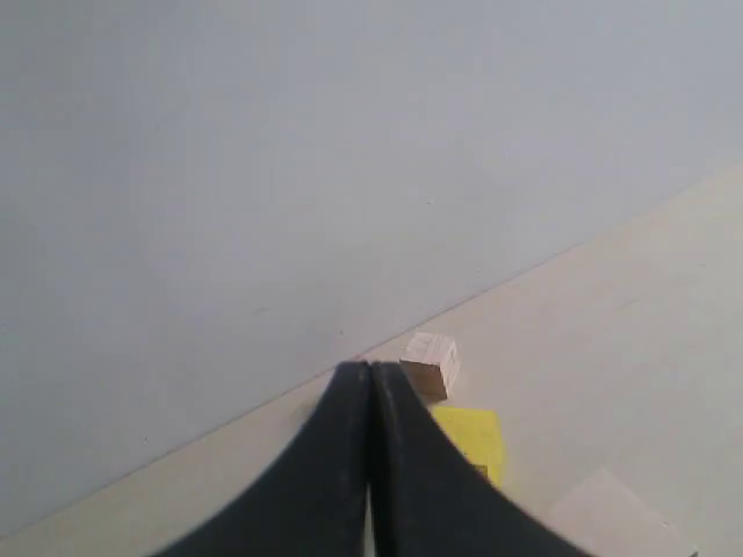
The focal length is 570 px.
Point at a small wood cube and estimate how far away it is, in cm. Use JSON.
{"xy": [430, 360], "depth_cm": 64.0}
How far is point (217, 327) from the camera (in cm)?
64.4
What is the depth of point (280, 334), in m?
0.684
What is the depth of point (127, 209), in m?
0.553
